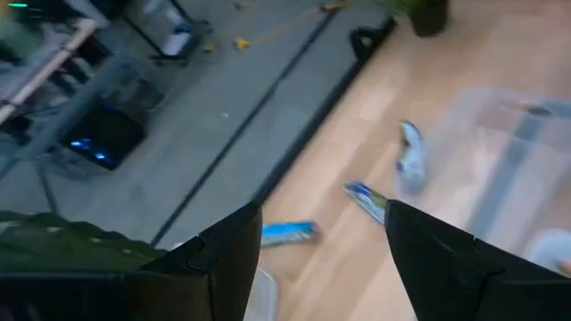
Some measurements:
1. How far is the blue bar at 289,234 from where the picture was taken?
47.5cm
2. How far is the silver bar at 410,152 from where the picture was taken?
45.4cm
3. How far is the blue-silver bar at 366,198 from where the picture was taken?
44.2cm
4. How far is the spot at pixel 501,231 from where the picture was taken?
36.3cm
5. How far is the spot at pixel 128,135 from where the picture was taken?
252.6cm
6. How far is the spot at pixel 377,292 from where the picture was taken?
39.4cm
